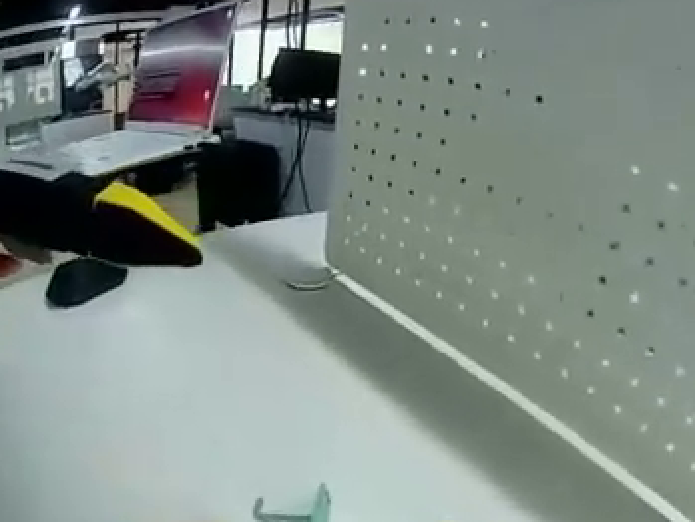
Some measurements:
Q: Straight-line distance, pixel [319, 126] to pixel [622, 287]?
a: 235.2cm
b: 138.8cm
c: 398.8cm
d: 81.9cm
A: a
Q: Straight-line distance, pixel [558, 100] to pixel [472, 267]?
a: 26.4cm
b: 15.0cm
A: b
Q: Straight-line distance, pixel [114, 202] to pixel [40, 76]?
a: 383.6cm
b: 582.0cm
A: b
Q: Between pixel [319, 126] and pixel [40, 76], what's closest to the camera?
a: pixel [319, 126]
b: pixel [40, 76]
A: a
